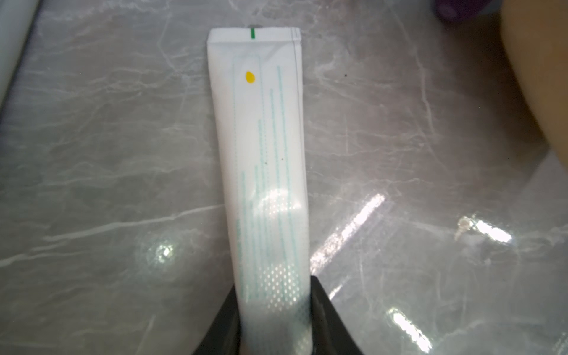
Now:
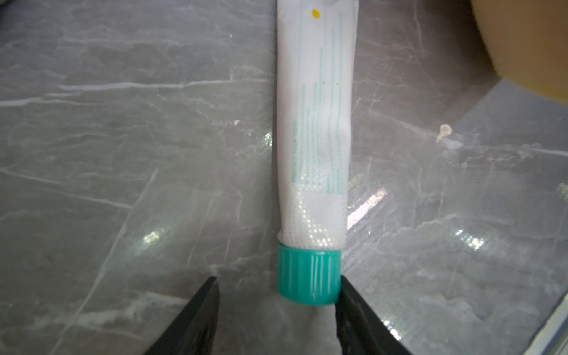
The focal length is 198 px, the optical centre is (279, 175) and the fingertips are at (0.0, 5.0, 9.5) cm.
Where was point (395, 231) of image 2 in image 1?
[414, 349]
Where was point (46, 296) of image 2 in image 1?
out of view
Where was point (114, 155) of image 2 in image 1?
[107, 306]
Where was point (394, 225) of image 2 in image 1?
[412, 343]
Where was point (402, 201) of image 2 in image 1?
[421, 314]
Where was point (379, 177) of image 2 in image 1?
[393, 290]
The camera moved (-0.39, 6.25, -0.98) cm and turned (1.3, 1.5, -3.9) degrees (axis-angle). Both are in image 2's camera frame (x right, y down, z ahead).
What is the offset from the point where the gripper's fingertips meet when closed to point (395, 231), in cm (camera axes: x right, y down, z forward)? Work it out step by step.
Match in image 1: (414, 349)
Lens distortion: small
With the camera's turn undone = (414, 349) rotated by (-1.3, -1.5, 3.9) degrees = (397, 363)
Disparity in y = 363 − 231 = 132 px
Pixels from centre = 363 − 175 = 188 px
Depth = (focal length × move down − pixels from centre × move ahead) ÷ disparity = (198 × 6.25 − 188 × (-0.98)) ÷ 132 = (1237.5 − (-184.24)) ÷ 132 = 1421.74 ÷ 132 = 10.8 cm
Right of the camera ≈ 6.3 cm
Down from the camera ≈ 2.9 cm
From the fingertips = (right, down, depth) − fingertips = (6.3, 2.9, 10.8) − (0.0, 5.0, 9.5) = (6.3, -2.1, 1.3) cm
Between the fingers? no
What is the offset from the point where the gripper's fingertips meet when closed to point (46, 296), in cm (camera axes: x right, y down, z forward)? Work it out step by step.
Match in image 1: out of view, so can't triangulate
Estimated depth ≈ 8.8 cm
Right of the camera ≈ -10.4 cm
Down from the camera ≈ 5.1 cm
From the fingertips = (right, down, depth) − fingertips = (-10.4, 5.1, 8.8) − (0.0, 5.0, 9.5) = (-10.4, 0.1, -0.7) cm
Between the fingers? no
